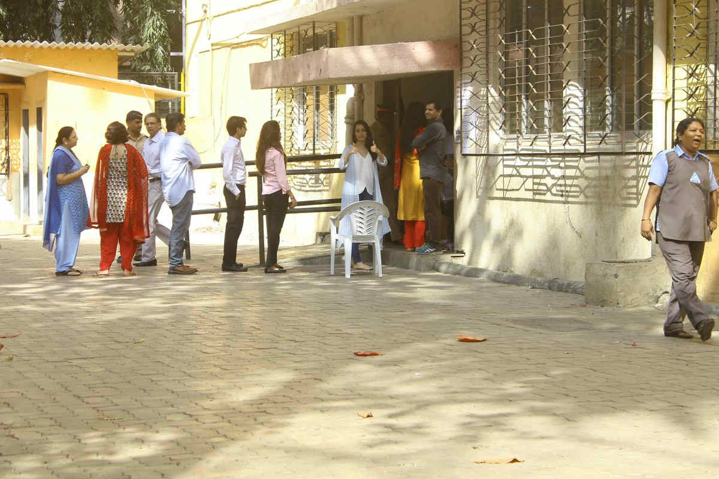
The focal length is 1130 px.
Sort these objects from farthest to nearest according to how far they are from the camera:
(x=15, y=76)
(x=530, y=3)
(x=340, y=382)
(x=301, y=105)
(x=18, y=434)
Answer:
1. (x=15, y=76)
2. (x=301, y=105)
3. (x=530, y=3)
4. (x=340, y=382)
5. (x=18, y=434)

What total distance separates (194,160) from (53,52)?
9651mm

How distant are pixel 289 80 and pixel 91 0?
13.7 m

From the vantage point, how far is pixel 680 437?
540 cm

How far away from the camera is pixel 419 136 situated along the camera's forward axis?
12.9 metres

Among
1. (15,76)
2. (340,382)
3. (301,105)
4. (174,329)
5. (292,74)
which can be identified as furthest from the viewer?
(15,76)

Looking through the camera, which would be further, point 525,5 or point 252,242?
point 252,242

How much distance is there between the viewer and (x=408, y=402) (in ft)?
20.3

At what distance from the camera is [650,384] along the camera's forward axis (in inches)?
262

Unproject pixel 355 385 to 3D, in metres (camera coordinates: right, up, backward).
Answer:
(-0.03, -0.86, -6.61)

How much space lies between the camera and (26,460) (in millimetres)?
4977

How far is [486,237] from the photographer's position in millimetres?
12617

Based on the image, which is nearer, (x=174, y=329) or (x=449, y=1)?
(x=174, y=329)

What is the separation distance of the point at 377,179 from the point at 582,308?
3.77 m

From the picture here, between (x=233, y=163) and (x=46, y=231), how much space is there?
2.19 meters

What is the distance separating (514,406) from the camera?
6051mm

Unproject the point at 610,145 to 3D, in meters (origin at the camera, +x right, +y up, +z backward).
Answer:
(2.38, 0.89, -10.70)

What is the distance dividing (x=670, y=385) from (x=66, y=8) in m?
22.9

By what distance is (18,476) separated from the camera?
474 centimetres

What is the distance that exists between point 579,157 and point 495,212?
1673 mm

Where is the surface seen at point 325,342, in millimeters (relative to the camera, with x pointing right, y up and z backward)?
(-247, -741, -8094)

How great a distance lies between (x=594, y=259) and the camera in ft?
35.6

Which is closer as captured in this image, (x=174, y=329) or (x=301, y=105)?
(x=174, y=329)
